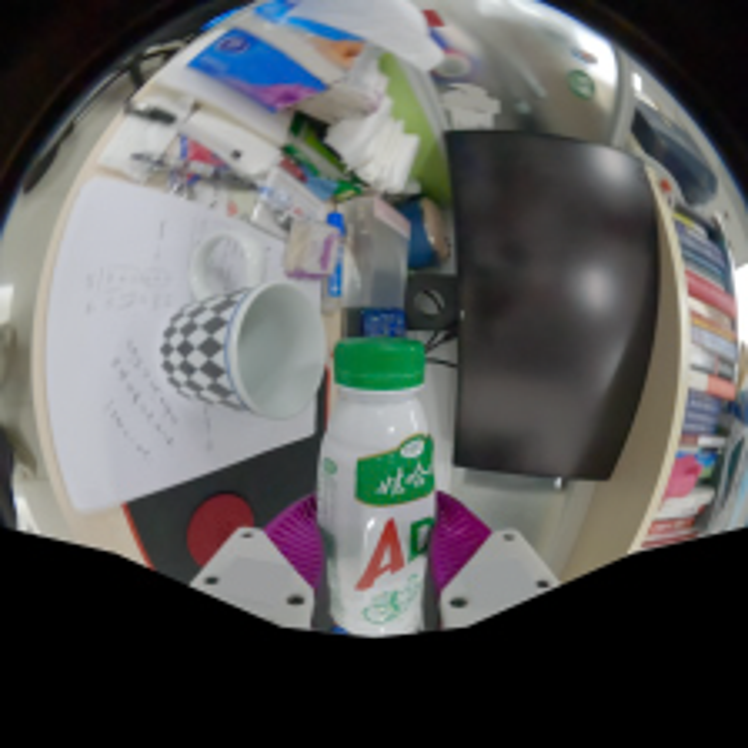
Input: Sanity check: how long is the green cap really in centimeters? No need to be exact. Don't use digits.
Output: three centimetres
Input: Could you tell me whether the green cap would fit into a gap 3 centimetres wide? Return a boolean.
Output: true
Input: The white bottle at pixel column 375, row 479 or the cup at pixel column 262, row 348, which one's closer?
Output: the white bottle
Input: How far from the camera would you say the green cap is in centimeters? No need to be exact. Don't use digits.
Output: ten centimetres
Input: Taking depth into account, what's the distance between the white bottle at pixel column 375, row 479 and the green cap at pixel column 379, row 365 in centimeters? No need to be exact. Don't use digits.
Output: four centimetres
